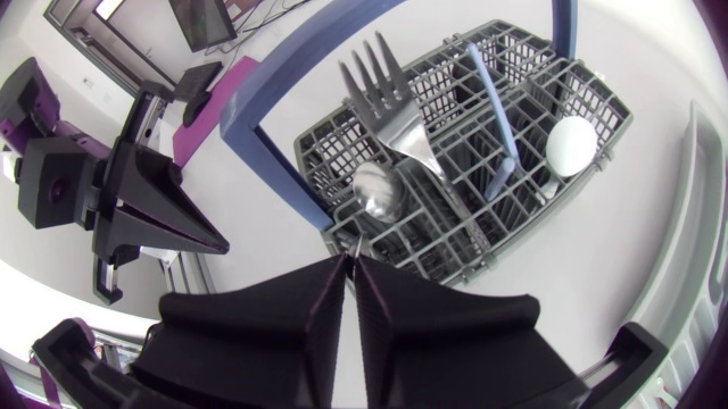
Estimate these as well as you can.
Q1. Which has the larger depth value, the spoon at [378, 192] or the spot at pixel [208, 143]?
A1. The more distant is the spot at pixel [208, 143].

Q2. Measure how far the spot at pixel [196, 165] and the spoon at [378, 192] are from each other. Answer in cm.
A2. Roughly 53.6 centimeters.

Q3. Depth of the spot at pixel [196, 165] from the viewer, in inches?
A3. The spot at pixel [196, 165] sits about 20.0 inches away.

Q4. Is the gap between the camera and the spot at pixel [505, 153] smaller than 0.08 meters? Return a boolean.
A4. false

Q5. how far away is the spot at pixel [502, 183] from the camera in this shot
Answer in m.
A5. I'd say 0.118 meters.

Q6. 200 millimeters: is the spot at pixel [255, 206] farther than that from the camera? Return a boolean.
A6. true

